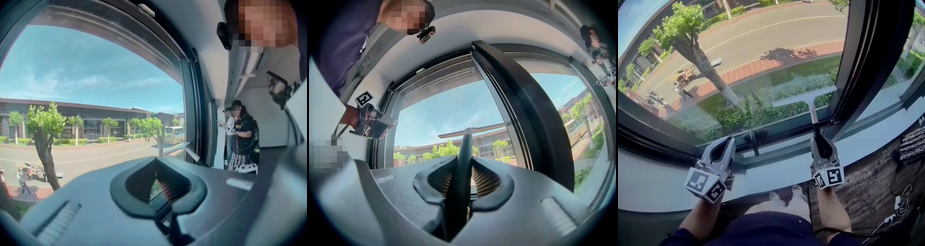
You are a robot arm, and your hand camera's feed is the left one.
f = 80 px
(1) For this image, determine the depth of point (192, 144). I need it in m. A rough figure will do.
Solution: Depth: 0.46 m.
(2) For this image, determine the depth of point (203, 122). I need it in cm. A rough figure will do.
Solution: Its depth is about 44 cm.
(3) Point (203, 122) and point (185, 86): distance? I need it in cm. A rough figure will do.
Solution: I get 25 cm.
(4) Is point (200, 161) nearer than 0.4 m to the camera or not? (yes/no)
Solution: Yes.
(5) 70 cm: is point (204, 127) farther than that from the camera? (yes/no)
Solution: No.
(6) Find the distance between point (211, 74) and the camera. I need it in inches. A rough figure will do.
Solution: Estimated at 25 in.
